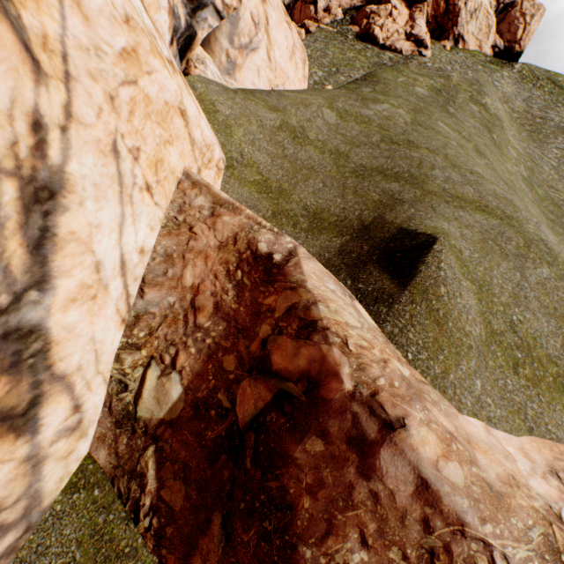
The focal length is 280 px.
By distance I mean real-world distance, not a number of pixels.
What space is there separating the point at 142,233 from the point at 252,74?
13987mm

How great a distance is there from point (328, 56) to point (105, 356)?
167 ft

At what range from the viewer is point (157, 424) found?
427 cm

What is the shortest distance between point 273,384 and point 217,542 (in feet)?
6.14

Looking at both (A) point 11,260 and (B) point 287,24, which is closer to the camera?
(A) point 11,260

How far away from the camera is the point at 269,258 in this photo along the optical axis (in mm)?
5641

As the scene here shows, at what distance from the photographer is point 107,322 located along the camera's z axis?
4.51m

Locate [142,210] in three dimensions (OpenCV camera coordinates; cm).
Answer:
(-259, -133, 523)

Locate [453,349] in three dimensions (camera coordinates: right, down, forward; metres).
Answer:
(3.21, 1.26, 5.28)

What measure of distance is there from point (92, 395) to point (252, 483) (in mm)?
2767

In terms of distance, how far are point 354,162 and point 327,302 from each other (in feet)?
26.2

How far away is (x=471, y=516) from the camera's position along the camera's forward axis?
9.69 feet

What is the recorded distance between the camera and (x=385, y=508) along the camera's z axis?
291cm

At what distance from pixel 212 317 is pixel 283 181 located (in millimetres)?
5998

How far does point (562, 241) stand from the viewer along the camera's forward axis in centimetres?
1489

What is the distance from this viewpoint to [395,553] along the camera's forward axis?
280 cm

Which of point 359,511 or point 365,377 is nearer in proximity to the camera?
point 359,511

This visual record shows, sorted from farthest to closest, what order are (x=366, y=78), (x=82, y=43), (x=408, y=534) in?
1. (x=366, y=78)
2. (x=82, y=43)
3. (x=408, y=534)

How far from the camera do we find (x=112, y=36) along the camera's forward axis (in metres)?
4.43

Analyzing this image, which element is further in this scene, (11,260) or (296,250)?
(296,250)

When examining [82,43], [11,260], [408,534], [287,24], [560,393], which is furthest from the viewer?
[287,24]

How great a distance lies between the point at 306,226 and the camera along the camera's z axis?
8055 millimetres

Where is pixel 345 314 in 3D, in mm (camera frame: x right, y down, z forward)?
(1023, 522, 4578)
